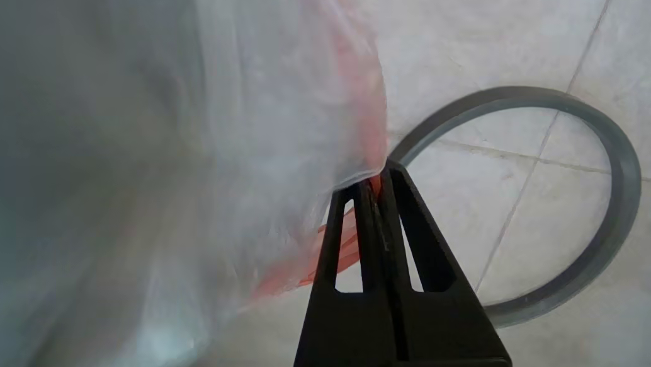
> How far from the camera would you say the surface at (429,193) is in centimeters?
~37.0 cm
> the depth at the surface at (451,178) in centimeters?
~36.2 cm
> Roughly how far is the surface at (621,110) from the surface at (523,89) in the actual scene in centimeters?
~9.4 cm
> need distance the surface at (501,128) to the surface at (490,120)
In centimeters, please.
~1.4 cm
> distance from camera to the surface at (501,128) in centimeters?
~34.0 cm
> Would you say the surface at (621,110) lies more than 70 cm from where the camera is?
no
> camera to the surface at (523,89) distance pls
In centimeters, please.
~32.3 cm
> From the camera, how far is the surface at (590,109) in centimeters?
~33.0 cm
